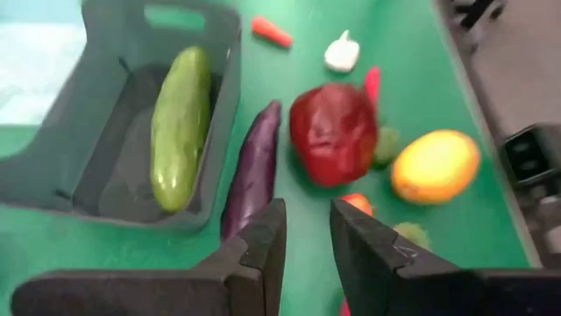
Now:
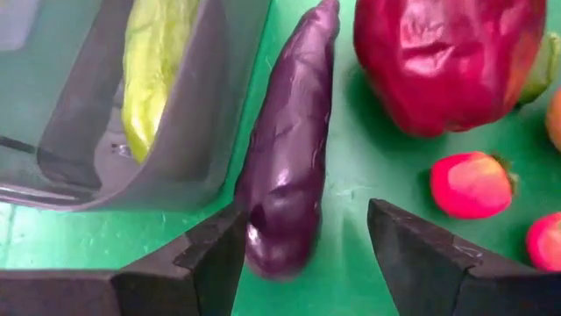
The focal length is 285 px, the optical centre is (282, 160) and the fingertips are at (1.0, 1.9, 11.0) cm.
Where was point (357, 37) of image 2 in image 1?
[289, 131]
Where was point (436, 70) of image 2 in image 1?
[326, 155]
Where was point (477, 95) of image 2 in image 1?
[345, 168]
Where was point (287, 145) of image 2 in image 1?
[251, 194]
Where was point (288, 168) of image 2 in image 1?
[252, 207]
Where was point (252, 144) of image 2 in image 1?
[230, 192]
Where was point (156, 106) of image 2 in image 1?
[174, 170]
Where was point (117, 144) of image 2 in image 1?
[132, 192]
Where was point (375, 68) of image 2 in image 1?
[299, 148]
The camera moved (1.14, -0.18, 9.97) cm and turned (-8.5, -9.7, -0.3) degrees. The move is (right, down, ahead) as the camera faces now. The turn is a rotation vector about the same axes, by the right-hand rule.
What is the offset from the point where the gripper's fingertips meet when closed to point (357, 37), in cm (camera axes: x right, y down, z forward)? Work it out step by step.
Same point in image 1: (289, 131)
Lens distortion: small
Without the rotation = (289, 131) rotated by (8.5, 9.7, 0.3) degrees = (339, 86)
Shift in y = 86 - 37 = 49 px
Pixels from centre = 86 - 160 = -74 px
Depth = (focal length × move down - pixels from centre × move ahead) / shift = (285 × (-0.18) - (-74) × 9.97) / 49 = (-51.3 - (-737.78)) / 49 = 686.48 / 49 = 14.0 cm
Right of the camera = (x - centre x) × depth / focal length = (357 - 282) × 14.0 / 285 = 3.7 cm
Down from the camera = (y - centre y) × depth / focal length = (37 - 160) × 14.0 / 285 = -6.0 cm
Offset = (right, down, depth) - fingertips = (3.7, -6.0, 14.0) - (1.0, 1.9, 11.0) = (2.7, -7.9, 3.0) cm
Between the fingers? no
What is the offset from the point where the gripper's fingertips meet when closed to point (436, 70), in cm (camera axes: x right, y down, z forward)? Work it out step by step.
Same point in image 1: (326, 155)
Lens distortion: small
Without the rotation = (326, 155) rotated by (8.5, 9.7, 0.3) degrees = (378, 111)
Shift in x = 378 - 436 = -58 px
Pixels from centre = 378 - 282 = 96 px
Depth = (focal length × move right - pixels from centre × move ahead) / shift = (285 × 1.14 - 96 × 9.97) / (-58) = (324.9 - 957.12) / (-58) = -632.22 / (-58) = 10.9 cm
Right of the camera = (x - centre x) × depth / focal length = (436 - 282) × 10.9 / 285 = 5.9 cm
Down from the camera = (y - centre y) × depth / focal length = (70 - 160) × 10.9 / 285 = -3.4 cm
Offset = (right, down, depth) - fingertips = (5.9, -3.4, 10.9) - (1.0, 1.9, 11.0) = (4.9, -5.3, -0.1) cm
Between the fingers? no
